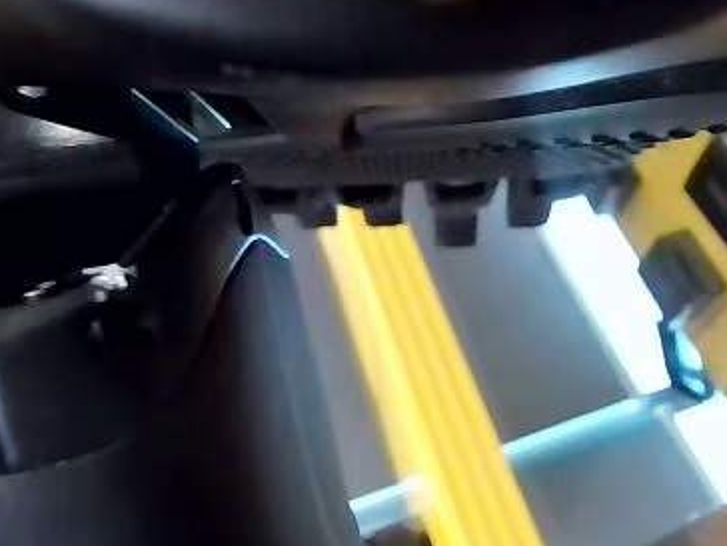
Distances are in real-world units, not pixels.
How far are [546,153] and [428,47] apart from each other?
0.105 feet

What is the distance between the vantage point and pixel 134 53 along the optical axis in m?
0.053

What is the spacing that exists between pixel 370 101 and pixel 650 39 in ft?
0.086

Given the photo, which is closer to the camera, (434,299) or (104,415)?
(104,415)

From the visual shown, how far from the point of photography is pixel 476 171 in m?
0.087

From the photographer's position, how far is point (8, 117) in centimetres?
6.2

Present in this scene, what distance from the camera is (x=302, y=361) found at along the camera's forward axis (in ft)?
0.289

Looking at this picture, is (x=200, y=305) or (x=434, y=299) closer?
(x=200, y=305)

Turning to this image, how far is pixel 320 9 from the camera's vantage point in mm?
52

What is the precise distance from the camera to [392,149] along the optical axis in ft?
0.253

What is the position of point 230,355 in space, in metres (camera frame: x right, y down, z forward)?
(-0.015, 0.009, 0.066)

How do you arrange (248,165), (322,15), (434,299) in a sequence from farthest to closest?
(434,299), (248,165), (322,15)

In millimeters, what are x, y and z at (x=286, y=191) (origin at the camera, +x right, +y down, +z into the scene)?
(-12, -13, 96)

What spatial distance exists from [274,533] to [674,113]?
6.5cm

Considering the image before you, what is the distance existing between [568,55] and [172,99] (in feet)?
0.147

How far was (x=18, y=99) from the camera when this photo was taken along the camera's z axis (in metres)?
0.062

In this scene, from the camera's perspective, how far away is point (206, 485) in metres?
0.061

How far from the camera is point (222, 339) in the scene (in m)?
0.065

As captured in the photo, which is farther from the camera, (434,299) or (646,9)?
(434,299)

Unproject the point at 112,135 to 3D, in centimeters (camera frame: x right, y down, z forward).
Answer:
(-2.7, -1.5, 6.4)

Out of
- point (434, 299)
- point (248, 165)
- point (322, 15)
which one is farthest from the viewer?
point (434, 299)

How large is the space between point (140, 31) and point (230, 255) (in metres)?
0.027
